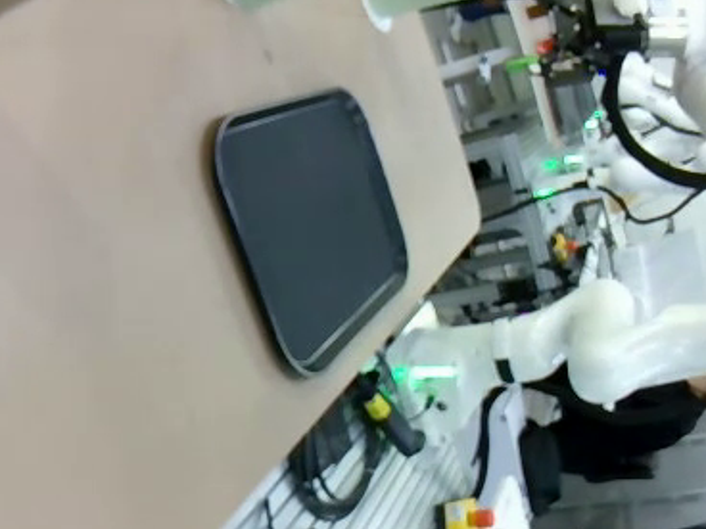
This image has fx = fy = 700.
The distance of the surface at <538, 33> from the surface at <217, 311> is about 224.3 centimetres.
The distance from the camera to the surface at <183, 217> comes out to 55.8 centimetres.
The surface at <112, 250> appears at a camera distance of 48.4 centimetres.
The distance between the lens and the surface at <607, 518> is 402.7 centimetres.
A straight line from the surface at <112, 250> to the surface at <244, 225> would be 16.4 centimetres long.
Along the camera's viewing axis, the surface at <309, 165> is 75.3 centimetres out.
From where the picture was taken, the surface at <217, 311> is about 57.6 centimetres away.
